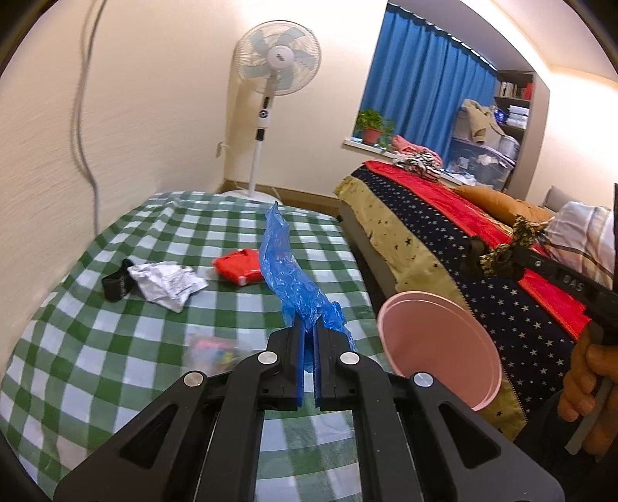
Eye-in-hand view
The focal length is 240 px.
Q1. how far away is the point at x=475, y=127 from the point at x=359, y=50
(Unit: centimetres)
A1. That's roughly 135.8 cm.

Q2. The point at x=475, y=127 closer than 400 cm to the lens?
A2. yes

Q3. I want to know how far the point at x=359, y=50 is from the camera. (Unit: centimetres)
A3. I'd estimate 110.5 cm.

Q4. What is the direct line distance between the point at x=119, y=218 and the point at x=267, y=186, in centimetres?
A4. 123.3 cm

